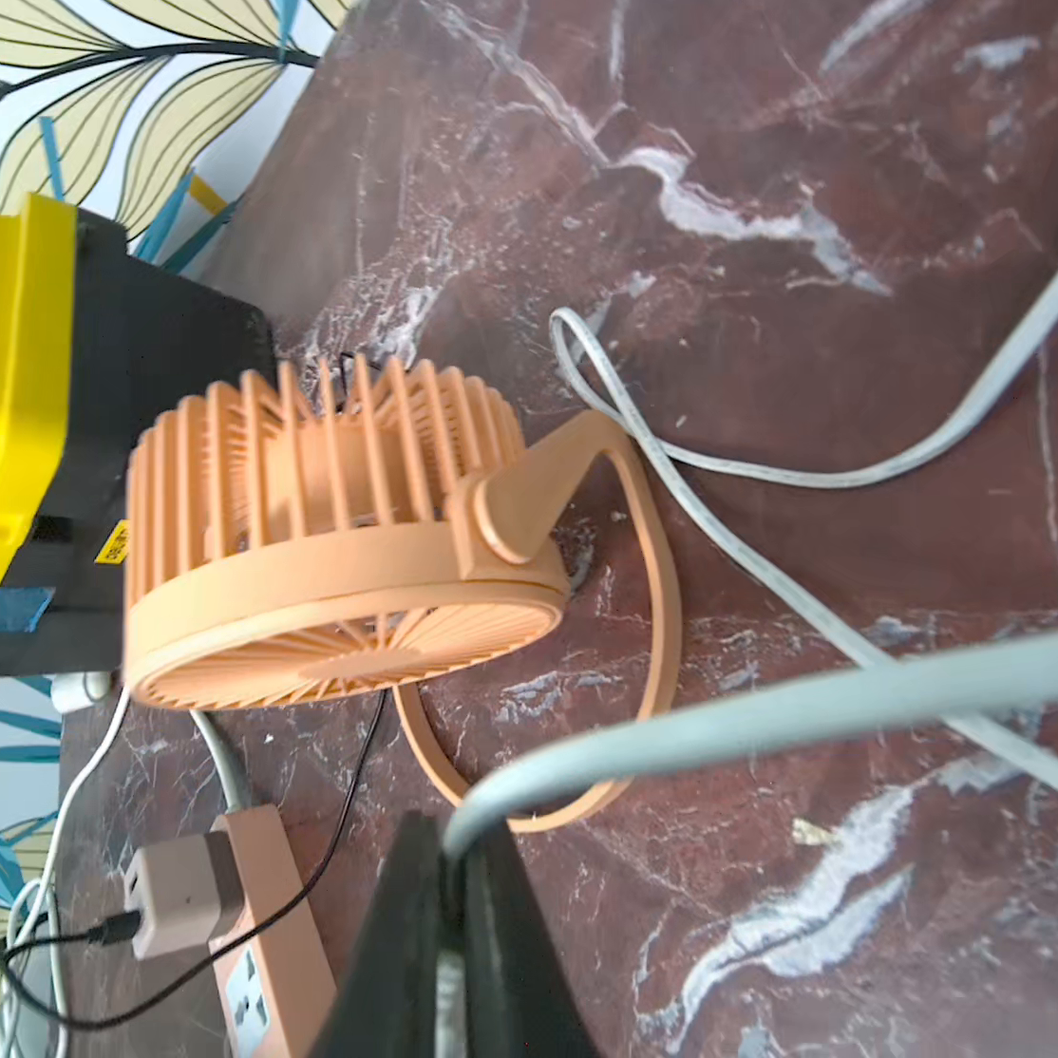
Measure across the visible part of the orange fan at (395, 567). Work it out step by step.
Real size ≈ 16.7 cm
Opposite edges: (128, 485), (679, 655)
Apparent size = √((679 - 128)² + (655 - 485)²) = 577 px
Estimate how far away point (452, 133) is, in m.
0.34
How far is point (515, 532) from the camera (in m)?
0.15
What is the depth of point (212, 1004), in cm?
38.5
